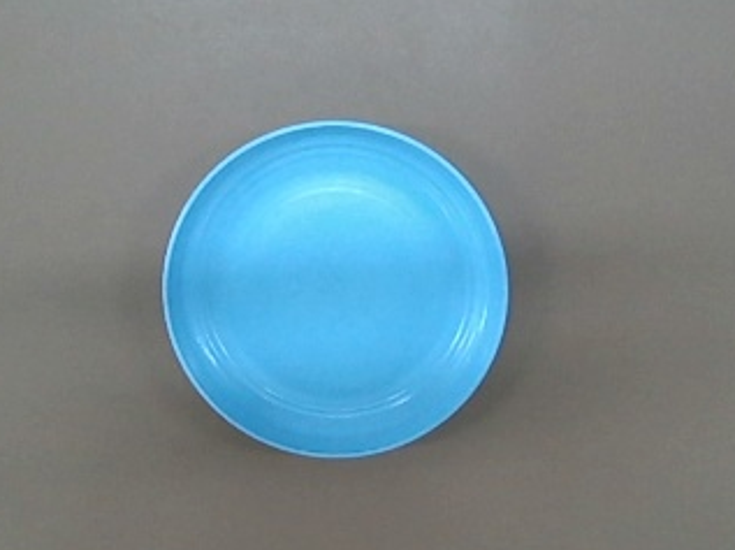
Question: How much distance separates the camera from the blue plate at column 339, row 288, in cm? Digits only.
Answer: 53.6

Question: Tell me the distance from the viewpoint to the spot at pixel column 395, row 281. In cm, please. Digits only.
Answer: 53.5

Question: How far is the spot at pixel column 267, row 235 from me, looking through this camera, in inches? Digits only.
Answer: 20.8

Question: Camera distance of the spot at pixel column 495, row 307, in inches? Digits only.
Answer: 20.6

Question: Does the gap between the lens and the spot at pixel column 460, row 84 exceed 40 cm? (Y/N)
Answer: Y

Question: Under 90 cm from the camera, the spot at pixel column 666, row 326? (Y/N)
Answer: Y

